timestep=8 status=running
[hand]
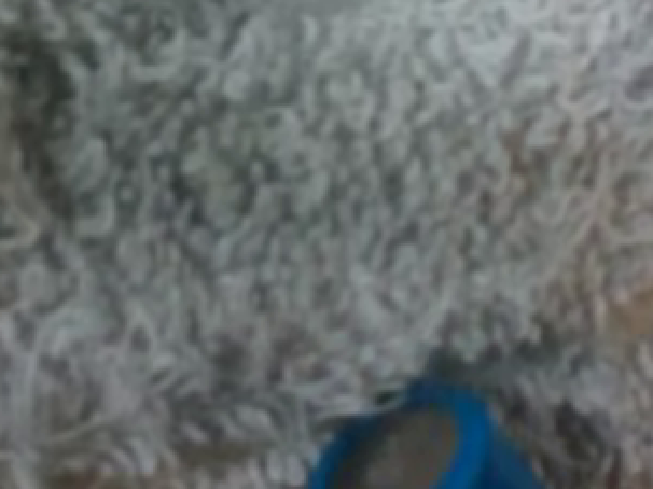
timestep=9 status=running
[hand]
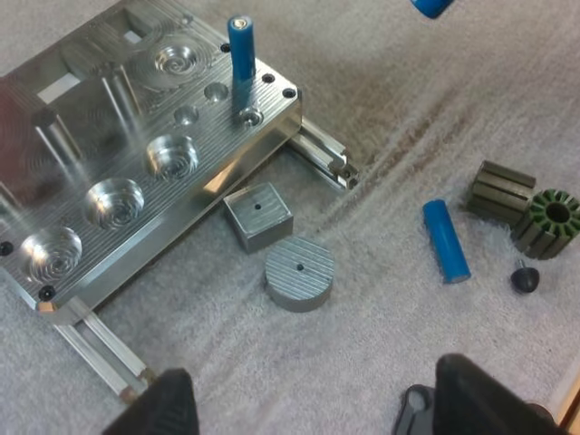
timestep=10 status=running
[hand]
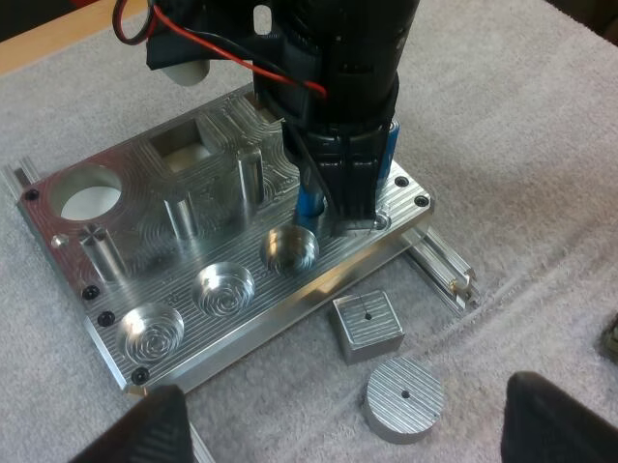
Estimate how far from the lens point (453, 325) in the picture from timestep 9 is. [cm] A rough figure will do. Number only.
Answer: 40
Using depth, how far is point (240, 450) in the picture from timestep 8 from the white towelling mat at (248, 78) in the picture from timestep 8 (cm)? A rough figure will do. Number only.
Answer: 3
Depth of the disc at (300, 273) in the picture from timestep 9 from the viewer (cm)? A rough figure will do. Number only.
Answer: 39
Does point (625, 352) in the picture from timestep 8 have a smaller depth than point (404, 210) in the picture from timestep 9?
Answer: yes
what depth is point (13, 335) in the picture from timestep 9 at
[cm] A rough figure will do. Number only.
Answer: 40
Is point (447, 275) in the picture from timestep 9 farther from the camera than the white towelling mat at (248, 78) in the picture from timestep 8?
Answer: yes
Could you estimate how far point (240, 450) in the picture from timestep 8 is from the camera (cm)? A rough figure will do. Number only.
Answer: 12
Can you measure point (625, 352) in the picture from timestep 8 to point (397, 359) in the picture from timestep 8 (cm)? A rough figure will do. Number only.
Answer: 2
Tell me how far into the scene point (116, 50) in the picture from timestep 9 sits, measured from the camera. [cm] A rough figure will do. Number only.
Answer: 44
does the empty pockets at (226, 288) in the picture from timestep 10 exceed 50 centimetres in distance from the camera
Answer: no
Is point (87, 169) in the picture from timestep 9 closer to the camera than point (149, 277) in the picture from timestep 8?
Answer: no
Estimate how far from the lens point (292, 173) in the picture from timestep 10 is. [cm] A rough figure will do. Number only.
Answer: 44
